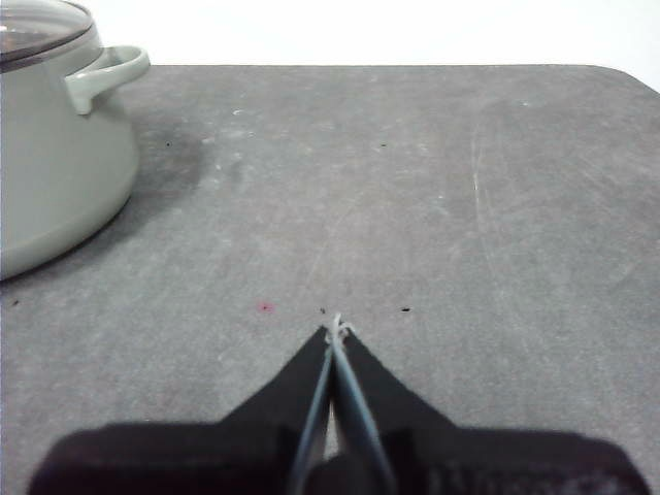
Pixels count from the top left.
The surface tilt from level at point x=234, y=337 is 0 degrees.
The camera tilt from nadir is 53 degrees.
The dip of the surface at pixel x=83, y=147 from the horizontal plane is 88 degrees.
